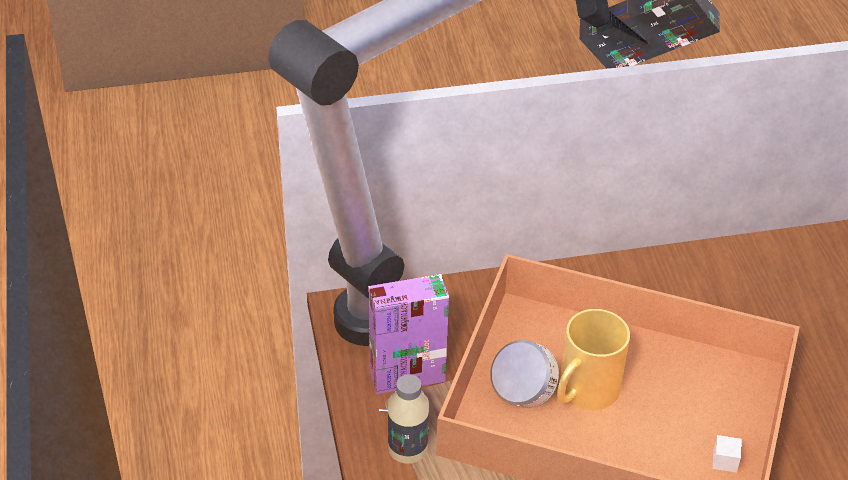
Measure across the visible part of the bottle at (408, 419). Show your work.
Actual size ≈ 4.9 cm
Opposite edges: (388, 419), (428, 419)
Size in pixels = 428 - 388 = 40 px
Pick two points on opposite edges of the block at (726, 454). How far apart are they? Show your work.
Actual size ≈ 4.2 cm
Opposite edges: (724, 470), (729, 437)
Size in pixels = √((729 - 724)² + (470 - 437)²) = 33 px
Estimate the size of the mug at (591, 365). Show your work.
Actual size ≈ 12.8 cm
Opposite edges: (584, 408), (602, 310)
Size in pixels = √((602 - 584)² + (408 - 310)²) = 100 px
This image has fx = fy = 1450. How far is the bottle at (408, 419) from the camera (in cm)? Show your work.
Depth = focal length × actual size / size in pixels = 1450 × 4.9 / 40 = 177.6 cm
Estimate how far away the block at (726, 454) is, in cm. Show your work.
Depth = focal length × actual size / size in pixels = 1450 × 4.2 / 33 = 184.5 cm
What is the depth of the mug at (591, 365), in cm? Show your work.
Depth = focal length × actual size / size in pixels = 1450 × 12.8 / 100 = 185.6 cm
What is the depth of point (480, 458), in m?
1.809
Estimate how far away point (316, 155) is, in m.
1.712
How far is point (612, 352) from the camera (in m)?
1.904
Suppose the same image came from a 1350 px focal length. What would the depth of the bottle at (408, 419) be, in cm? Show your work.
Depth = focal length × actual size / size in pixels = 1350 × 4.9 / 40 = 165.4 cm
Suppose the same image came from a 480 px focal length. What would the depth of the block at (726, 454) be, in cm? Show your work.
Depth = focal length × actual size / size in pixels = 480 × 4.2 / 33 = 61.1 cm
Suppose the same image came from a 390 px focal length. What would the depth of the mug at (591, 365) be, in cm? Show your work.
Depth = focal length × actual size / size in pixels = 390 × 12.8 / 100 = 49.9 cm
